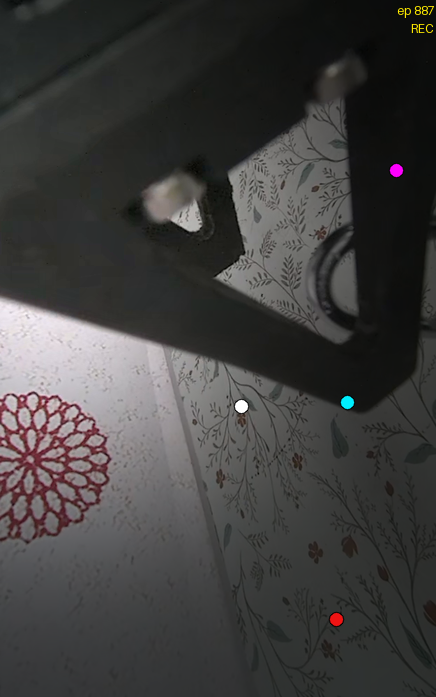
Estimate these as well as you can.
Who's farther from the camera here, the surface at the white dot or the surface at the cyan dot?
I'd go with the surface at the white dot.
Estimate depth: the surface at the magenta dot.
Roughly 62 mm from the viewpoint.
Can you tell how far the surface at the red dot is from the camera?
410 mm from the camera.
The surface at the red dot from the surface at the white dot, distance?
That's roughly 203 mm.
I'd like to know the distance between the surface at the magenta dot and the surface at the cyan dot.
I'd say 44 mm.
